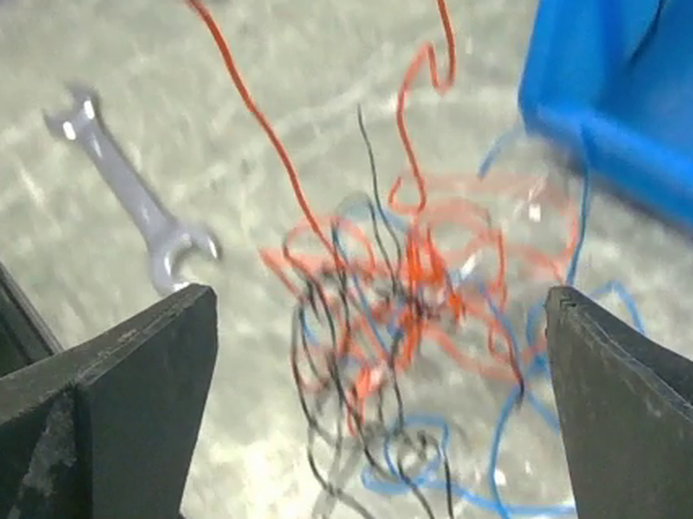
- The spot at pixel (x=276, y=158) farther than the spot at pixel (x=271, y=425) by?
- 6.6 cm
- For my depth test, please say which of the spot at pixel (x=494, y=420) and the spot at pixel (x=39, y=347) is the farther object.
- the spot at pixel (x=39, y=347)
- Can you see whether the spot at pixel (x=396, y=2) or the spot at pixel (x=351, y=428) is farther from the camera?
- the spot at pixel (x=396, y=2)
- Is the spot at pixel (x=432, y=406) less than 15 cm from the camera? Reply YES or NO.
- NO
